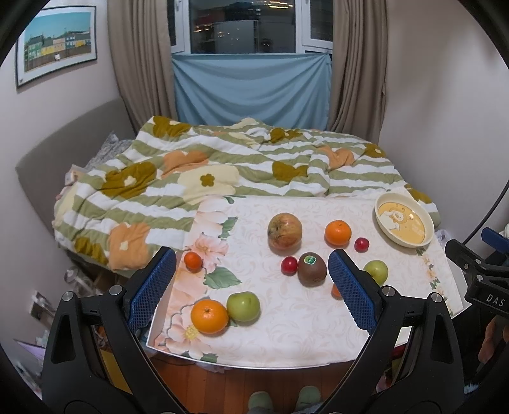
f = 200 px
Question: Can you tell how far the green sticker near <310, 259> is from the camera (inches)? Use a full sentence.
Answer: The range from the camera to the green sticker near <310, 259> is 12.7 inches.

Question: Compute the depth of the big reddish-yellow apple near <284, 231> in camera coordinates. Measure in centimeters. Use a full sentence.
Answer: The big reddish-yellow apple near <284, 231> sits 35.1 centimeters from the camera.

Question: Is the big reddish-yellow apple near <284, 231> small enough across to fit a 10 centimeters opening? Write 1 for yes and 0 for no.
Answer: 1

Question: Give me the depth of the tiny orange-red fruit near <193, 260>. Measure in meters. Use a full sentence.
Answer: The estimated depth of the tiny orange-red fruit near <193, 260> from the camera is 0.339 meters.

